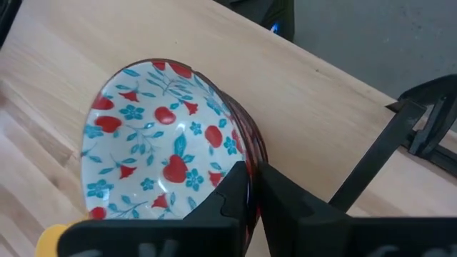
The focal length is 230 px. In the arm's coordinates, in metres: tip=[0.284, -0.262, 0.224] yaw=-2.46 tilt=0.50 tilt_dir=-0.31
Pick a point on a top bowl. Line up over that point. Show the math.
Top bowl: at (161, 154)
Where the gripper would land: (273, 158)
Error right in the picture ≈ -0.073 m
Error up in the picture ≈ 0.004 m
Picture right, in the arm's axes = (cos(yaw), sin(yaw)) = (cos(-2.46), sin(-2.46)) = (-0.777, -0.630)
Picture up, in the arm's axes = (-sin(yaw), cos(yaw)) = (0.630, -0.777)
Move = error right × picture right + error up × picture up = -0.073 × (-0.777, -0.630) + 0.004 × (0.630, -0.777) = (0.059, 0.043) m
New position = tip + move = (0.284, -0.262) + (0.059, 0.043) = (0.343, -0.219) m
Distance to move = √(0.059² + 0.043²) = 0.073 m
Lined up before moving (within 0.02 m)? 0.073 ≥ 0.02, so no
